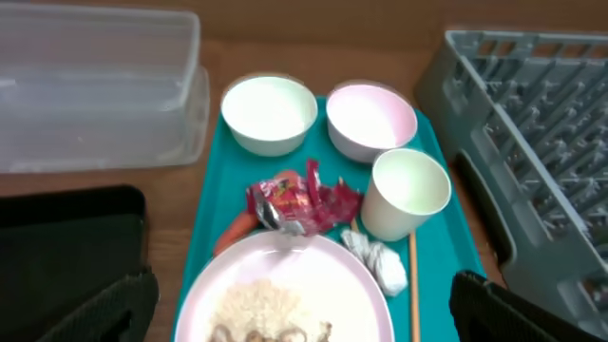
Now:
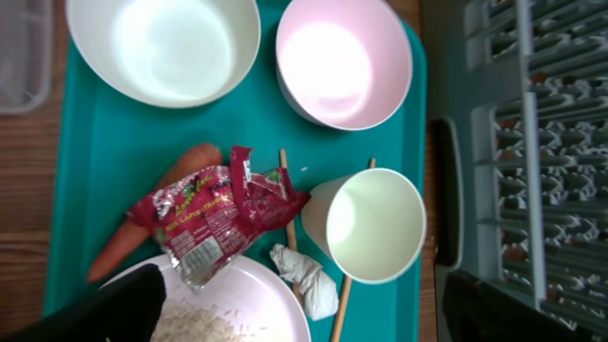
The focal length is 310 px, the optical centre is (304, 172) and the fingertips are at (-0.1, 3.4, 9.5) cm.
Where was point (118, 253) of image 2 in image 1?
[234, 232]
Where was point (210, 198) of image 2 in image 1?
[294, 197]
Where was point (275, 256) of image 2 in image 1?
[345, 237]
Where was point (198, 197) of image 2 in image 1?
[287, 192]
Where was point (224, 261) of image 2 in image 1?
[307, 235]
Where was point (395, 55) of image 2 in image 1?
[402, 110]
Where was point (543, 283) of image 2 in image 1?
[580, 219]
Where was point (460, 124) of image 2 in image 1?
[467, 147]
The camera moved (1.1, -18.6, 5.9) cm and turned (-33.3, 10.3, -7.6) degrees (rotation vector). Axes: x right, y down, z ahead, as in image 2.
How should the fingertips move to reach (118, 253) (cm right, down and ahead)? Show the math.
In image 1: (234, 232)
Lens distortion: small
Corrected for the turn = (234, 232) rotated by (33.3, -10.3, 7.6) degrees = (168, 26)
Parallax in y = 26 - 253 = -227 px
Pixels from centre = 26 - 172 = -146 px
Depth = (focal length × move down - pixels from centre × move ahead) / parallax = (310 × (-18.6) - (-146) × 5.9) / (-227) = (-5766 - (-861.4)) / (-227) = -4904.6 / (-227) = 21.6 cm
Right of the camera ≈ -13.2 cm
Down from the camera ≈ 5.7 cm
Offset = (right, down, depth) - fingertips = (-13.2, 5.7, 21.6) - (-0.1, 3.4, 9.5) = (-13.1, 2.3, 12.1) cm
Between the fingers? no
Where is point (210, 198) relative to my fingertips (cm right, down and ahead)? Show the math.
In image 1: (294, 197)
Lens distortion: small
Corrected for the turn = (294, 197) rotated by (33.3, -10.3, 7.6) degrees = (240, -6)
Parallax in y = -6 - 198 = -204 px
Pixels from centre = -6 - 172 = -178 px
Depth = (focal length × move down - pixels from centre × move ahead) / parallax = (310 × (-18.6) - (-178) × 5.9) / (-204) = (-5766 - (-1050.2)) / (-204) = -4715.8 / (-204) = 23.1 cm
Right of the camera = (x - centre x) × depth / focal length = (210 - 304) × 23.1 / 310 = -7.0 cm
Down from the camera = (y - centre y) × depth / focal length = (198 - 172) × 23.1 / 310 = 1.9 cm
Offset = (right, down, depth) - fingertips = (-7.0, 1.9, 23.1) - (-0.1, 3.4, 9.5) = (-6.9, -1.5, 13.6) cm
Between the fingers? no
